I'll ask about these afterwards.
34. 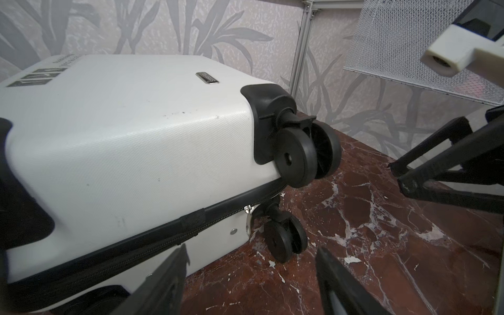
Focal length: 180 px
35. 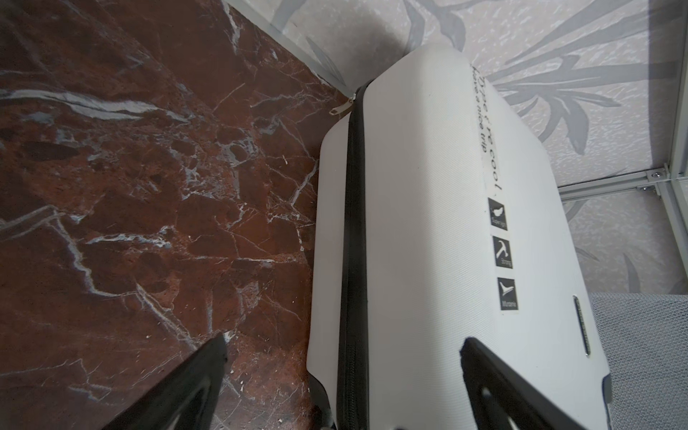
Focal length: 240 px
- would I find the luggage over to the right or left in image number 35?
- Right
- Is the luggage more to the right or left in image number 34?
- Left
